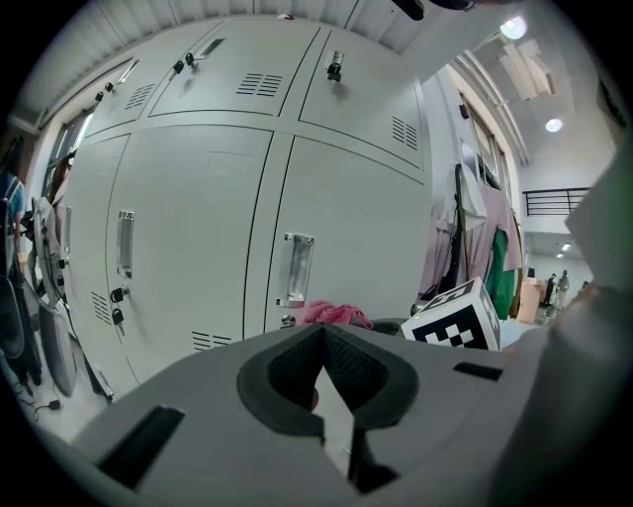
Depth reading at the point at <366, 198>? Report lengths in m. Round it. Around 0.23 meters.
The small lock at <287, 319> and the point at <381, 266>: which one is nearer to the camera? It's the small lock at <287, 319>.
Depth estimate for the point at <341, 227>, please. Report lengths in m. Round it. Around 0.22 meters.
Compute the depth of the point at <429, 217> in camera coordinates. Report lengths in m. Round it. I'd say 0.27 meters.
In terms of distance from the camera, does the point at <442, 239> exceed the point at <363, 116>? Answer yes or no. yes
Distance of the point at <347, 205> from the lens? Report lengths in m. Round it. The point at <347, 205> sits about 0.22 meters away.
Find the distance between the point at <363, 116> and the point at <366, 198>. Report lengths in m. Round it. Just about 0.16 meters.
